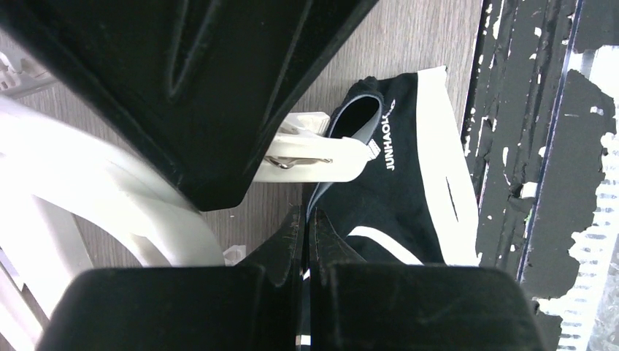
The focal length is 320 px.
distance the spot at pixel 256,118 and the spot at pixel 109,216
Give it in cm. Return JSON.
=> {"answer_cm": 4.2}
Roughly how far is the spot at pixel 571,221 from the spot at pixel 374,219 in the actual scene? Give it in cm. Return JSON.
=> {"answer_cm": 15.2}
If I drew a straight line from the spot at pixel 519,259 to the spot at pixel 483,265, how long would it be? Give it in cm. Return JSON.
=> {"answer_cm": 2.8}
What's the distance from my viewpoint to the spot at pixel 265,99? Give it in cm. Return JSON.
=> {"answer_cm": 6.1}
How much more distant than the spot at pixel 256,118 is the spot at pixel 519,259? Give it in cm. Return JSON.
=> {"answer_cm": 18.8}
Given 10 cm, is the spot at pixel 571,221 nearer the camera than that? Return JSON.
=> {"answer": false}
What's the depth to the spot at pixel 109,216? Give it in cm. Return JSON.
=> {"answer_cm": 7.2}
